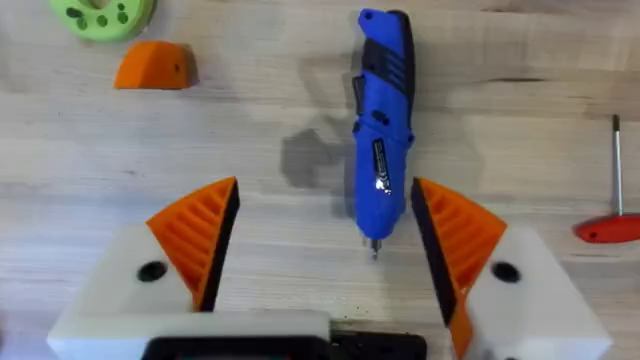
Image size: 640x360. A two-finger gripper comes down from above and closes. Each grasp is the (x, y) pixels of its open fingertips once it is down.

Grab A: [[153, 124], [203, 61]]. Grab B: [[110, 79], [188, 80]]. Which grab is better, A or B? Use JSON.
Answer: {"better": "B", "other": "slips"}

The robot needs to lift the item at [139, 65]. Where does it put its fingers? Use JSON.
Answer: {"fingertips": [[124, 101], [168, 33]]}

